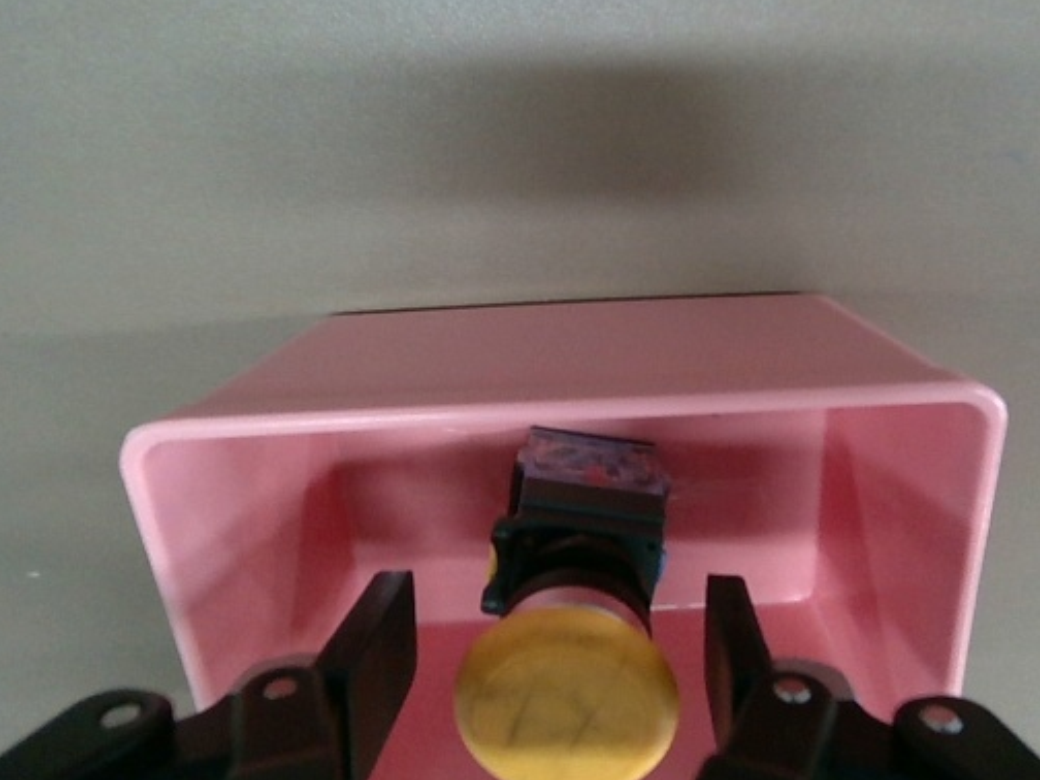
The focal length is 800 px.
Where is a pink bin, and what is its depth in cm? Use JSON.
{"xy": [830, 461], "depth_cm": 20.9}
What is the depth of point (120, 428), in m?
0.203
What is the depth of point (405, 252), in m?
0.191
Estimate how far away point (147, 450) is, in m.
0.126
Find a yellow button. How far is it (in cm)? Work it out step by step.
Pixel: (564, 698)
Edges: (455, 703), (677, 703)
Apparent size = 677 - 455 = 222 px
Physical size ≈ 3.8 cm
Depth = focal length * physical size / apparent size = 800 * 3.8 / 222 = 13.7 cm
